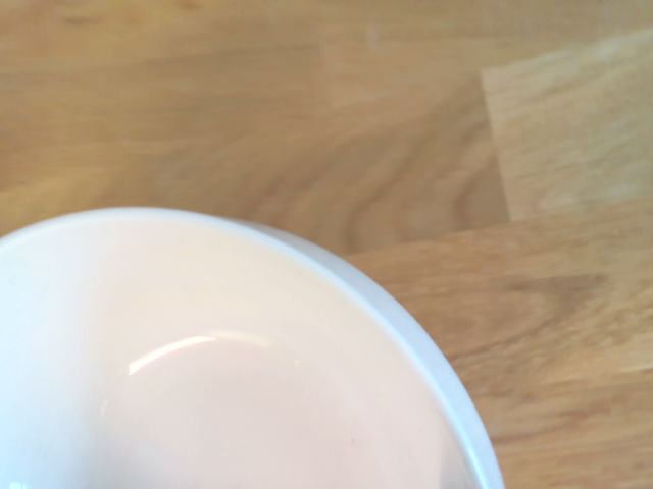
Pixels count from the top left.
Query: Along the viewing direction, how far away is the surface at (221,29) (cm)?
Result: The surface at (221,29) sits about 22 centimeters away.
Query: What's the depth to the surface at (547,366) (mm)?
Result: The camera is 183 millimeters from the surface at (547,366).
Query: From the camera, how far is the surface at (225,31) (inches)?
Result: The camera is 9 inches from the surface at (225,31).
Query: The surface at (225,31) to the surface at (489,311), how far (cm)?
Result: Close to 13 centimeters.
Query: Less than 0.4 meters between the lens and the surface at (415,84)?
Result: yes
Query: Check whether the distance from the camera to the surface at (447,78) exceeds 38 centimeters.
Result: no
